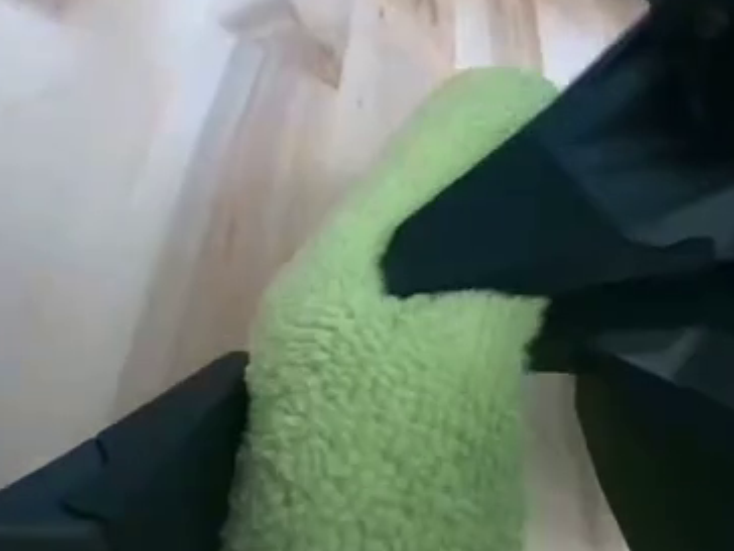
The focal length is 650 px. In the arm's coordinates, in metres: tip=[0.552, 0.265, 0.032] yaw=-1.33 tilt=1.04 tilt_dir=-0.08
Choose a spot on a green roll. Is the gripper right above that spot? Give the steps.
Green roll: at (357, 493)
Going straight down, the gripper lands at: (433, 382)
Error right in the picture ≈ -0.017 m
Error up in the picture ≈ -0.023 m
Picture right, in the arm's axes = (cos(yaw), sin(yaw)) = (cos(-1.33), sin(-1.33)) = (0.238, -0.971)
Picture up, in the arm's axes = (-sin(yaw), cos(yaw)) = (0.971, 0.238)
Move = error right * picture right + error up * picture up = -0.017 * (0.238, -0.971) + (-0.023) * (0.971, 0.238) = (-0.026, 0.011) m
Target = tip + move = (0.552, 0.265) + (-0.026, 0.011) = (0.526, 0.276) m
Distance to move = sqrt((-0.026)^2 + 0.011^2) = 0.028 m
Lined up (within 0.02 m)? 0.028 >= 0.02, so no
